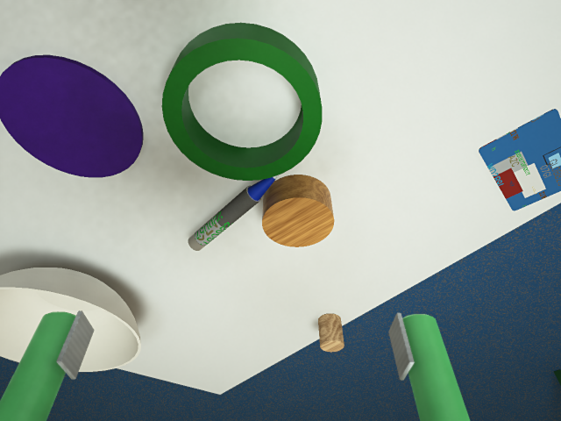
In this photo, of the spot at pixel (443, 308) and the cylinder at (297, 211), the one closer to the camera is the cylinder at (297, 211).
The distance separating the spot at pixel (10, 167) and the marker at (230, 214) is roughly 174 millimeters.
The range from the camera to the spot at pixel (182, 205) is 322 millimeters.
